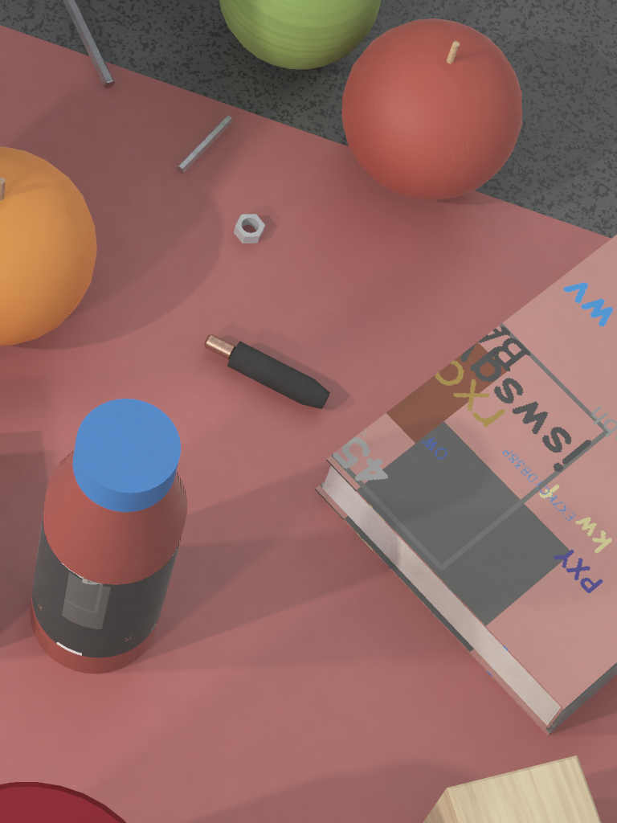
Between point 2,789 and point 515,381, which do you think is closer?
point 2,789

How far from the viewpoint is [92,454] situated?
644 millimetres

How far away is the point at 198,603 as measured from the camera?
76.6 cm

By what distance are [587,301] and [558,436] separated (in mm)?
57

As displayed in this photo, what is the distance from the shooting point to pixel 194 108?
0.859 m

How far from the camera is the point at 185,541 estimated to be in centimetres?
77.6

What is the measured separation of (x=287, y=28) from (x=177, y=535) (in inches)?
9.38

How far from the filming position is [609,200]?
34.27 inches

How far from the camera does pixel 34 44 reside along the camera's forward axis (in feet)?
2.822

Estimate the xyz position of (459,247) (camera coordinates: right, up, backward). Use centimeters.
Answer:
(5.7, 6.1, -84.9)

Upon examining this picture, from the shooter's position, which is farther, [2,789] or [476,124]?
[476,124]

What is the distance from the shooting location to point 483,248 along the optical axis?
2.790ft

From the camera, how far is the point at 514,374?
2.621 feet

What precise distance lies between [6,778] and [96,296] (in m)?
0.182

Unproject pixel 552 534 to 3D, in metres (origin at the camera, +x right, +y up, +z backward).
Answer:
(0.083, -0.042, -0.772)

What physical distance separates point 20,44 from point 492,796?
344 mm

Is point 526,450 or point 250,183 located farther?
point 250,183
